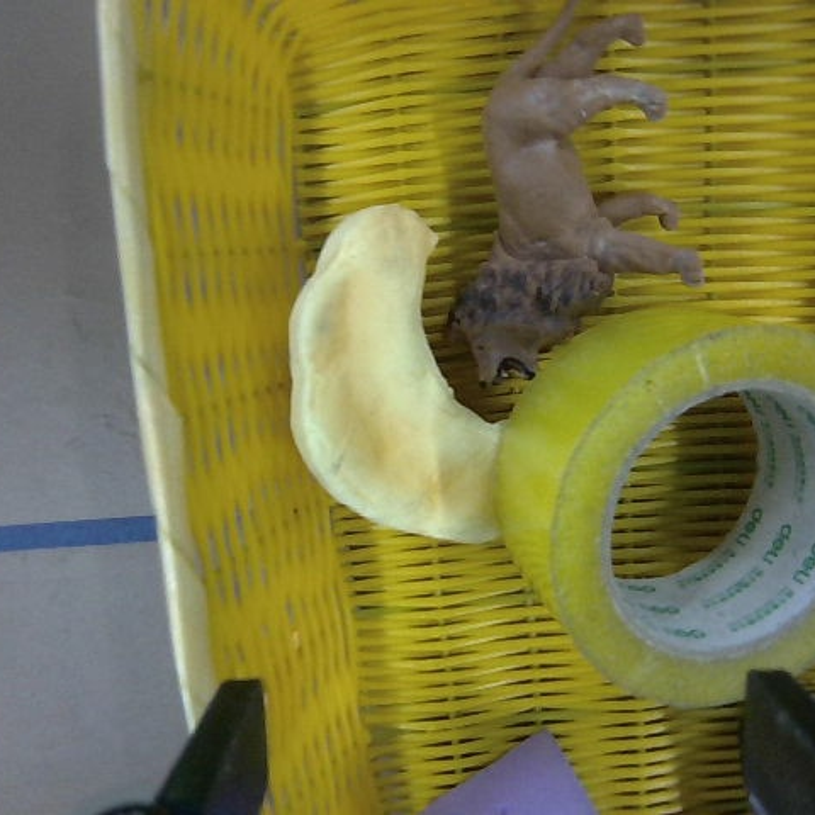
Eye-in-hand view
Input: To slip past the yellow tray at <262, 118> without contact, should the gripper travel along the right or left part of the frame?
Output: right
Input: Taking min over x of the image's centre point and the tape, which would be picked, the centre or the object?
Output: the centre
